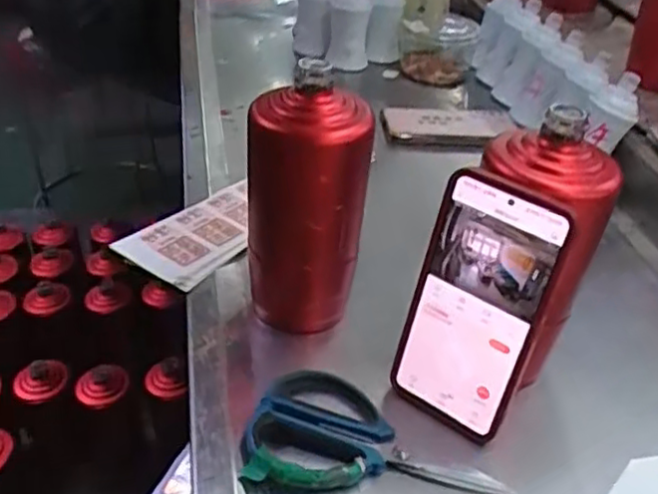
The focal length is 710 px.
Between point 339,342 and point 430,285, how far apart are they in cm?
12.8

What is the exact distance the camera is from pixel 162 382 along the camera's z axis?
3.448ft

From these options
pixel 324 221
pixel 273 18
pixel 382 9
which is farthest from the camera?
pixel 273 18

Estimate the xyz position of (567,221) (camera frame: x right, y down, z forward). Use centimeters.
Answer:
(13.4, -1.4, 39.5)

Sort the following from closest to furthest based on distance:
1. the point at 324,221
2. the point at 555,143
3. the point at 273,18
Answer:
the point at 555,143 → the point at 324,221 → the point at 273,18

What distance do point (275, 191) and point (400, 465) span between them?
19.9 centimetres

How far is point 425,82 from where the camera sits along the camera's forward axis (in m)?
1.04

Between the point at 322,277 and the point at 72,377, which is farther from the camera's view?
the point at 72,377

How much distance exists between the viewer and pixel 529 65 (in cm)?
94.9

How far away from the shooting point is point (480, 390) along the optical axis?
0.45m

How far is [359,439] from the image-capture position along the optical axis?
447 millimetres

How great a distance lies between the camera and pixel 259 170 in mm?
488

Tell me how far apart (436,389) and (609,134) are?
0.43 meters

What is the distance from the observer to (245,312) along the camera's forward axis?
1.821 feet

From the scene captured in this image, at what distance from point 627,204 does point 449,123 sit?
23.3 cm

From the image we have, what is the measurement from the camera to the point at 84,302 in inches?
46.91

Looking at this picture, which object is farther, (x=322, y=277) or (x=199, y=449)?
(x=322, y=277)

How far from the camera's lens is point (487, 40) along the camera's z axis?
1.03m

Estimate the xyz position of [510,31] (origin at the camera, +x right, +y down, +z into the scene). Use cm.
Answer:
(25.8, -30.7, 100.2)

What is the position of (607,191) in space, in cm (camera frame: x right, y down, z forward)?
(17.1, -3.4, 43.3)

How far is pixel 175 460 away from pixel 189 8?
0.87m

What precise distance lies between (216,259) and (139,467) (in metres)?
0.59

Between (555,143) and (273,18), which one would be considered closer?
(555,143)
